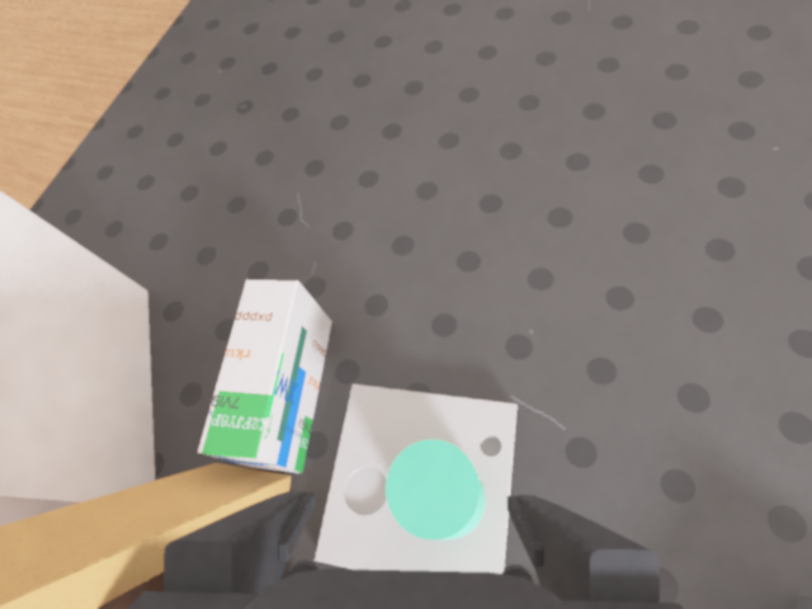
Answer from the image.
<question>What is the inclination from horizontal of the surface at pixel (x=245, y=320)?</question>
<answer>0 degrees</answer>
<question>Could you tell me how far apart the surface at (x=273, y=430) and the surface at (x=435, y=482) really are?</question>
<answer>78 millimetres</answer>
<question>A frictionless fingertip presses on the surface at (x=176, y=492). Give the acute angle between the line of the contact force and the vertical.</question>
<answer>73 degrees</answer>
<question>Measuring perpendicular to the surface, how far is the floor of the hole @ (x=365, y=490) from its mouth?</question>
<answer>4 millimetres</answer>
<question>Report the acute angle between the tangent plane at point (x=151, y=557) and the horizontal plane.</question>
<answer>90 degrees</answer>
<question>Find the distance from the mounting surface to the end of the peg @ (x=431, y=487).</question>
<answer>48 millimetres</answer>
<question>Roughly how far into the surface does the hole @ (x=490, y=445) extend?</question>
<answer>6 millimetres</answer>
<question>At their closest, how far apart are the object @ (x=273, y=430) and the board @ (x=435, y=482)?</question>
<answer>19 millimetres</answer>
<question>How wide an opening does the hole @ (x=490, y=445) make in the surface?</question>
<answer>10 millimetres</answer>
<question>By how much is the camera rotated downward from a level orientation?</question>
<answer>63 degrees</answer>
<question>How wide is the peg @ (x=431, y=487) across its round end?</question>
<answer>33 millimetres</answer>
